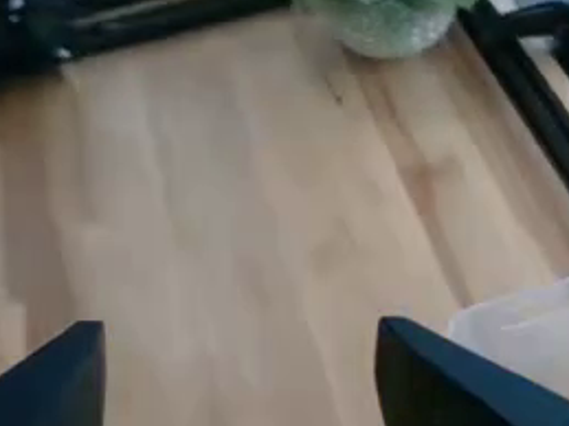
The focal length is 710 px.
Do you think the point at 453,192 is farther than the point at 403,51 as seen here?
No

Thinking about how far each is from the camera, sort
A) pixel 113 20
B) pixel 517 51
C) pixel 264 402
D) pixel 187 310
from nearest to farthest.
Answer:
1. pixel 264 402
2. pixel 187 310
3. pixel 517 51
4. pixel 113 20

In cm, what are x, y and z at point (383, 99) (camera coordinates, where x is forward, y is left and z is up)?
(54.9, -7.1, 8.4)

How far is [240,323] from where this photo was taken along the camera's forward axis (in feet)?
1.47

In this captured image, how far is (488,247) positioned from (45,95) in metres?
0.36

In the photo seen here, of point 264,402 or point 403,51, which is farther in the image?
point 403,51

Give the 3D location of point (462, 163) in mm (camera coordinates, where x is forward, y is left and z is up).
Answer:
(512, -119, 33)

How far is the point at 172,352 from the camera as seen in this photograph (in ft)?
1.43

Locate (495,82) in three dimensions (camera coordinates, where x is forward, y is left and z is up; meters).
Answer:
(0.553, -0.151, 0.096)

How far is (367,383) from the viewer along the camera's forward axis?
424 mm

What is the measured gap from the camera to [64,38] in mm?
574

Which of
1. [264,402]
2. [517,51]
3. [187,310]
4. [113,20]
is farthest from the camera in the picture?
[113,20]

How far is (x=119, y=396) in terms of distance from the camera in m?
0.42

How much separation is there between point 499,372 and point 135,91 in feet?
1.69

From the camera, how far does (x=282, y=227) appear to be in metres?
0.49

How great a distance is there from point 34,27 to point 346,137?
0.27 m

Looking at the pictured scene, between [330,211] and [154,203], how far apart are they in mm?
123

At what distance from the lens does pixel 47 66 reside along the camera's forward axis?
0.58 m

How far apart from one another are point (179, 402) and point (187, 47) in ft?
1.01

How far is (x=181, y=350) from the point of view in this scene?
1.437 feet

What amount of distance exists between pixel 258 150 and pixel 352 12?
115 millimetres

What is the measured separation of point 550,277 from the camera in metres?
0.46
